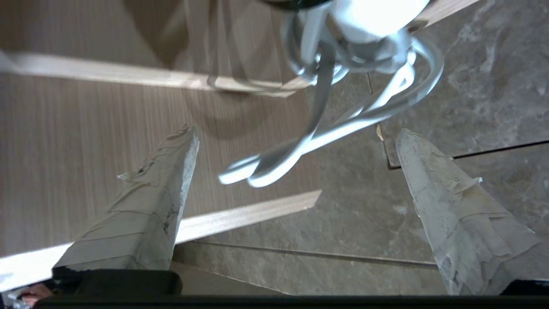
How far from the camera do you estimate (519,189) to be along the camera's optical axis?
0.658 feet

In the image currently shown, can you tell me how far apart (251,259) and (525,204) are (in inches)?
13.99

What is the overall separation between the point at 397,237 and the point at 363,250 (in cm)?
4.3

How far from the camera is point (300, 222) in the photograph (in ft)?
1.156

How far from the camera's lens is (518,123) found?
19.9 centimetres

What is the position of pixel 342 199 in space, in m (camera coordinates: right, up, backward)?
(0.072, -0.048, -0.298)

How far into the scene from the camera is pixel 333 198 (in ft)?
1.007

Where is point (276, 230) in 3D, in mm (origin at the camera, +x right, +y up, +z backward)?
(2, -107, -391)

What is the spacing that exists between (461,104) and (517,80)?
0.038m

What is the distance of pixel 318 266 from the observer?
337mm

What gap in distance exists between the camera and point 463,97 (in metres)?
0.225

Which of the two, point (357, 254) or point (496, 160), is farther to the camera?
point (357, 254)

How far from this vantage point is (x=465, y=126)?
22.5 centimetres

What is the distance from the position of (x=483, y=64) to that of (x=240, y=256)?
0.416m

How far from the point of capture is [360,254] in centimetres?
28.8

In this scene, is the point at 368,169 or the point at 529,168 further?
the point at 368,169

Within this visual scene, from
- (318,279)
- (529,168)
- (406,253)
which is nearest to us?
(529,168)

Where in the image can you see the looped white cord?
(300,150)
